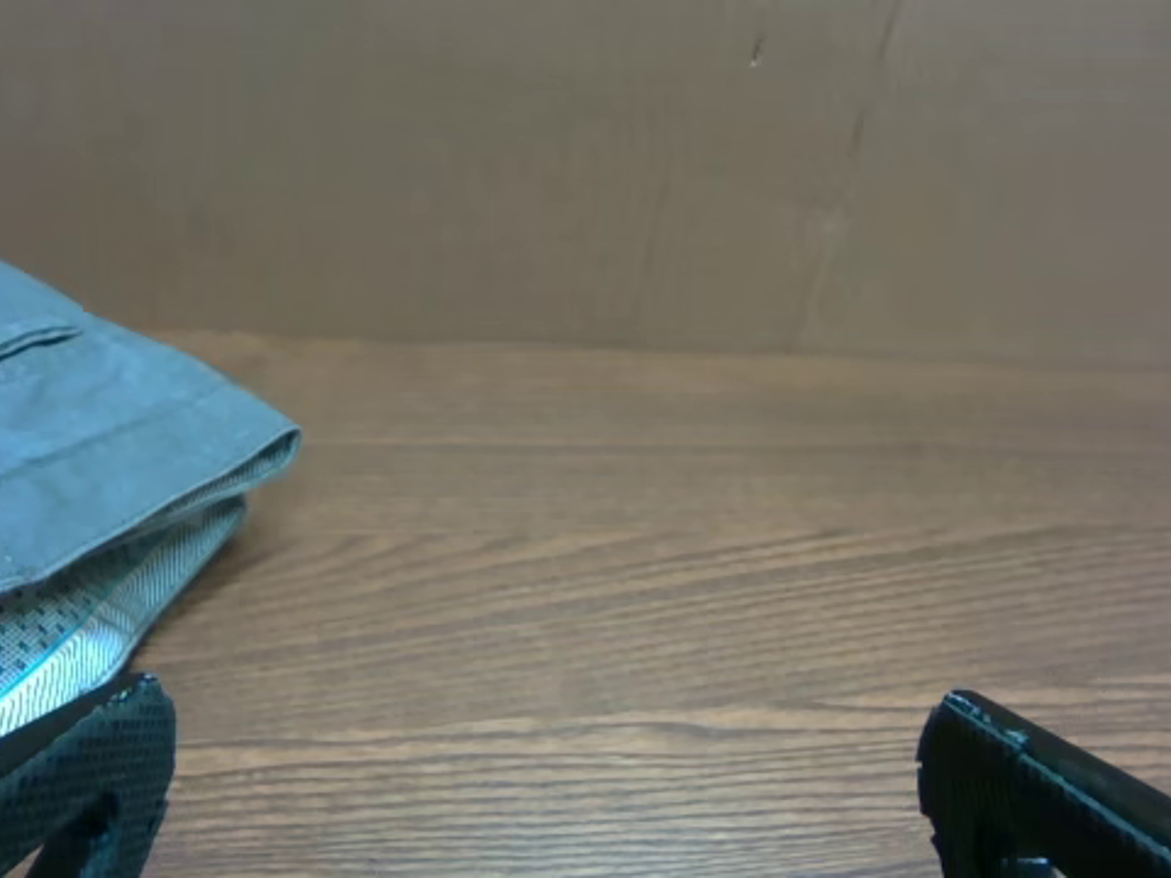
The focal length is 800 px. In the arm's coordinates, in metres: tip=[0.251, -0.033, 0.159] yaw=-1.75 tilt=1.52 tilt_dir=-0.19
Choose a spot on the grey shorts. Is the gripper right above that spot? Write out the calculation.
Grey shorts: pixel (23, 459)
Where the gripper would land: below the picture
Gap right in the picture ~ -0.170 m
Gap up in the picture ~ 0.164 m
Picture right, in the arm's axes = (cos(yaw), sin(yaw)) = (cos(-1.75), sin(-1.75)) = (-0.178, -0.984)
Picture up, in the arm's axes = (-sin(yaw), cos(yaw)) = (0.984, -0.178)
Move = gap right * picture right + gap up * picture up = -0.170 * (-0.178, -0.984) + 0.164 * (0.984, -0.178) = (0.192, 0.138) m
Target = tip + move = (0.251, -0.033) + (0.192, 0.138) = (0.443, 0.105) m
Length of the move = sqrt(0.192**2 + 0.138**2) = 0.236 m
Lined up (within 0.02 m)? 0.236 >= 0.02, so no
